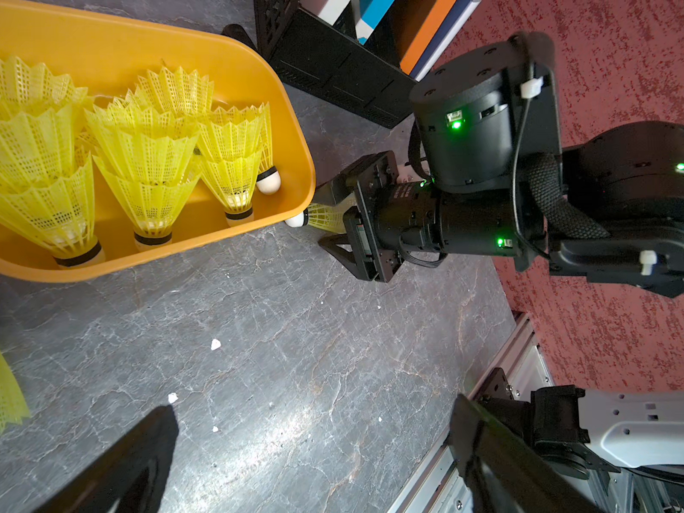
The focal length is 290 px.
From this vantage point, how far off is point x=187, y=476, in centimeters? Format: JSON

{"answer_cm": 21.1}

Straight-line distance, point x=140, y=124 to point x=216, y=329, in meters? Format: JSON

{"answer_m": 0.164}

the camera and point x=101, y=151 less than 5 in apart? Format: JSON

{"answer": false}

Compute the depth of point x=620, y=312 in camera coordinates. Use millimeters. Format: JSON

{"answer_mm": 604}

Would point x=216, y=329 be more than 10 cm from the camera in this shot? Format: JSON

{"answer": true}

